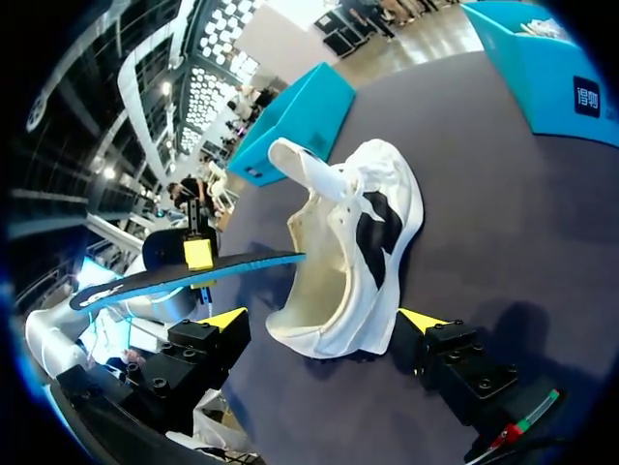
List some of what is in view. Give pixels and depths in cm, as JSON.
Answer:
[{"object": "insole", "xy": [185, 276], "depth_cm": 12.8}, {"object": "shoe", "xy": [360, 254], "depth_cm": 17.0}]

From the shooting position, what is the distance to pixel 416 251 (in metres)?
0.217

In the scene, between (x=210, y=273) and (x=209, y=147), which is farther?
(x=209, y=147)

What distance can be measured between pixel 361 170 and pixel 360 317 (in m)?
0.145

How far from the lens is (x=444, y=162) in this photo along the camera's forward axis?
8.88 inches

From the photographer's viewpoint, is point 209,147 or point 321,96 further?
point 209,147

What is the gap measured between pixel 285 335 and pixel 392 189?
181 millimetres

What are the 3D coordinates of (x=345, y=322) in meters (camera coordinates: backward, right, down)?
(-0.155, 0.018, 0.068)

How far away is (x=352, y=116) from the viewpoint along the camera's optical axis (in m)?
0.439

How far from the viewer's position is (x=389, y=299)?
0.634 feet

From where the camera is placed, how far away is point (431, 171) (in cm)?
23.6

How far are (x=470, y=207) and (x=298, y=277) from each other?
20.6 centimetres

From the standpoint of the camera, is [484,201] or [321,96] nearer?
[484,201]

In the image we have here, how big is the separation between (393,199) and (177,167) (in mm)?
7573

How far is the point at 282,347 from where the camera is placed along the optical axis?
1.005ft

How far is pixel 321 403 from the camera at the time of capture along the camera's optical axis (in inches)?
8.28

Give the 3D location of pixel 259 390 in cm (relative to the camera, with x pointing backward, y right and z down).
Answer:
(-29.8, -12.2, 29.5)

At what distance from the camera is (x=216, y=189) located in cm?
232.9
